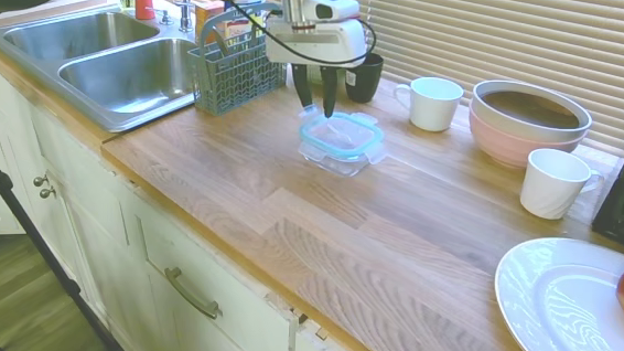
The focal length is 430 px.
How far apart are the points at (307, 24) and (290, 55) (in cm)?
7.7
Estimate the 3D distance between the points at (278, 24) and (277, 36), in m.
0.025
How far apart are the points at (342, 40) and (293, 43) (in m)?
0.106
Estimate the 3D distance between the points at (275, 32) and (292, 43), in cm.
4.5
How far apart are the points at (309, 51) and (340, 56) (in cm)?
6.5
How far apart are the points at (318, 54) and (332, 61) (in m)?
0.030
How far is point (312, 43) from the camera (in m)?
0.734
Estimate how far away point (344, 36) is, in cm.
67.9
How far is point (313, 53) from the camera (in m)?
0.739
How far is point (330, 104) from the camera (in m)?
0.771
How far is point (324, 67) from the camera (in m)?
0.742
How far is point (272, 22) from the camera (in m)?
0.783
